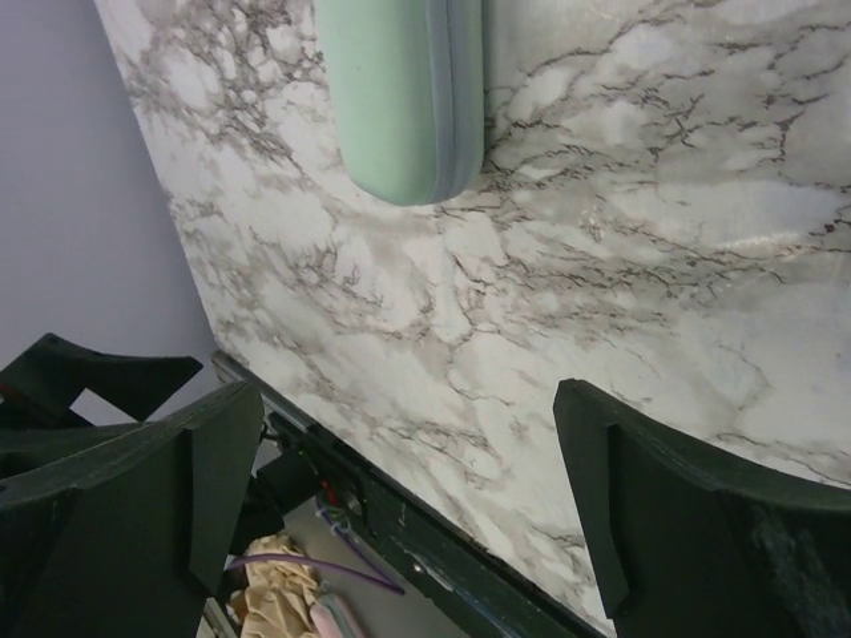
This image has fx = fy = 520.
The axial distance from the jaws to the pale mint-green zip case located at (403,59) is 12.0 centimeters.
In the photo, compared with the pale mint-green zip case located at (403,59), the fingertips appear lower.
